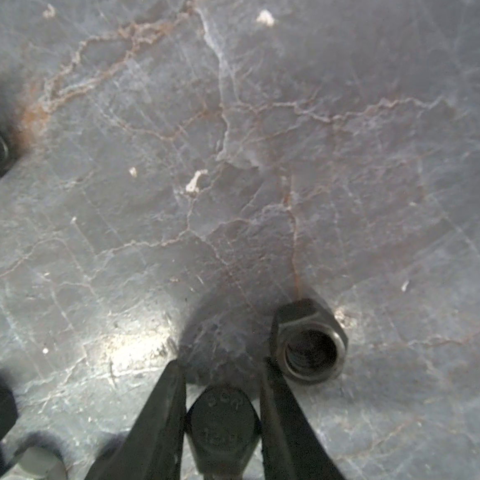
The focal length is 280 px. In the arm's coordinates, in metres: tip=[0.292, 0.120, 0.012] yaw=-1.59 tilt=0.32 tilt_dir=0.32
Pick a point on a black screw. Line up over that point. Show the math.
Black screw: pixel (222, 426)
Where the gripper would land: (219, 379)
Error right in the picture: about 0.002 m
Error up in the picture: about -0.009 m
Picture right, in the arm's axes = (cos(yaw), sin(yaw)) = (cos(-1.59), sin(-1.59)) = (-0.019, -1.000)
Picture up, in the arm's axes = (-sin(yaw), cos(yaw)) = (1.000, -0.019)
Move = error right * picture right + error up * picture up = 0.002 * (-0.019, -1.000) + (-0.009) * (1.000, -0.019) = (-0.009, -0.002) m
Target = tip + move = (0.292, 0.120) + (-0.009, -0.002) = (0.283, 0.118) m
Length of the move = sqrt((-0.009)^2 + (-0.002)^2) = 0.009 m
Lined up already (within 0.02 m)? 0.009 < 0.02, so yes
